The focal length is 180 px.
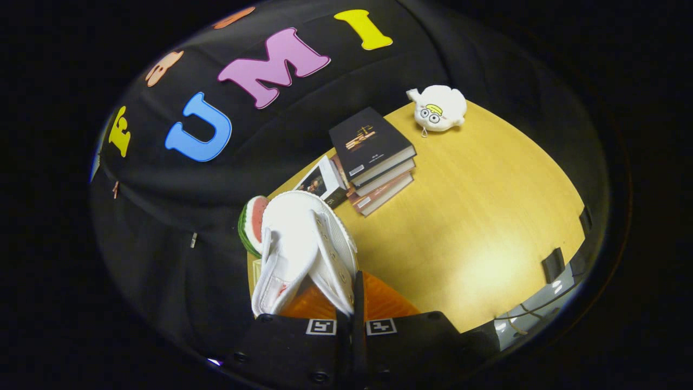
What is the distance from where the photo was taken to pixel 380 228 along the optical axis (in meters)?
0.43

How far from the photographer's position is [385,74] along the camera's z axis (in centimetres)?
55.0

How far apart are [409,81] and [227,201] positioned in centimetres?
113.8

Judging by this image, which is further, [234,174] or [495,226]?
[234,174]

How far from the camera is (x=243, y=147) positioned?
0.63 meters

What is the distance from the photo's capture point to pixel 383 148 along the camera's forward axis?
1.241ft

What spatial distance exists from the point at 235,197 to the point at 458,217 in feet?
3.15

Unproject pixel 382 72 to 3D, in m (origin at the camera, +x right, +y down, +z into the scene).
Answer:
(0.131, -0.619, 0.542)

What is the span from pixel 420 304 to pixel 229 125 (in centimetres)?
90.4

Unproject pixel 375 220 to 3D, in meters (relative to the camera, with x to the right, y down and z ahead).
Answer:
(0.062, 0.053, 0.448)

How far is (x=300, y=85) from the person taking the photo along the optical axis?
50.9 centimetres

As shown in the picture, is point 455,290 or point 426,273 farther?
point 426,273

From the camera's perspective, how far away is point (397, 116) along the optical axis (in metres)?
0.60

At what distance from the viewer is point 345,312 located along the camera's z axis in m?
0.08

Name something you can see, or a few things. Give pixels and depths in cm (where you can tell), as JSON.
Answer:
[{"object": "white plush toy", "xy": [438, 108], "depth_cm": 38.8}, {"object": "watermelon-slice toy", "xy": [250, 225], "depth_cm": 54.3}, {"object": "white canvas shoe", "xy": [303, 244]}, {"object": "wooden table", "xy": [487, 216], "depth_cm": 29.5}]

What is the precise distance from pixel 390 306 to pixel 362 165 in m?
0.34

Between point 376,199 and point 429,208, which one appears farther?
point 376,199

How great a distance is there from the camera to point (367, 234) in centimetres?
44.0
